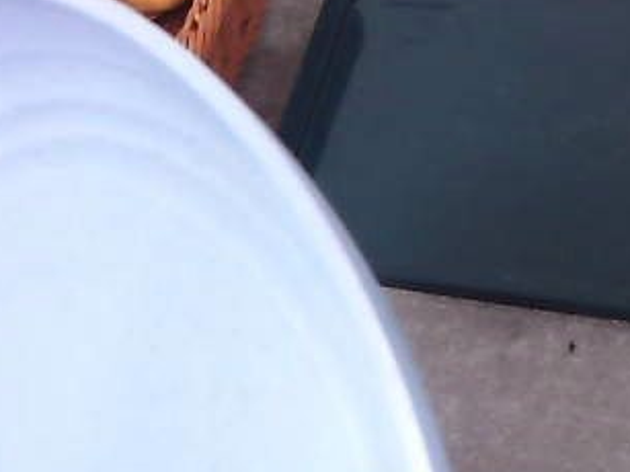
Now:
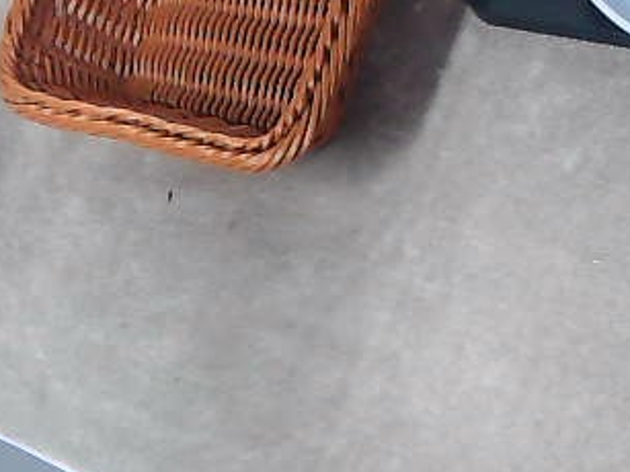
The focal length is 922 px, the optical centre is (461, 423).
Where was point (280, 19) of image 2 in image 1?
hidden
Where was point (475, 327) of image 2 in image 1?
out of view
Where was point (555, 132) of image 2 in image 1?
hidden
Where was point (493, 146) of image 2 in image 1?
hidden
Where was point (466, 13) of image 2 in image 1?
hidden
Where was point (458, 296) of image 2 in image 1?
out of view
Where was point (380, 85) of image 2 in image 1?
hidden
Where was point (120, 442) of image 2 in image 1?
out of view
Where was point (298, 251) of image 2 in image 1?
out of view
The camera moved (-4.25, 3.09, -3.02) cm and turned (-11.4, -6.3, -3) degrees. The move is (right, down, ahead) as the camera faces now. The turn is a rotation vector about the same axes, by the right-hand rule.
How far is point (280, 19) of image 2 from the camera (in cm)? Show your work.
Match in image 1: hidden, so can't triangulate
Depth by eye ~ 46.4 cm
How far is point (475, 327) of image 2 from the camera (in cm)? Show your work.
Match in image 1: out of view, so can't triangulate
Depth by eye ~ 41.2 cm
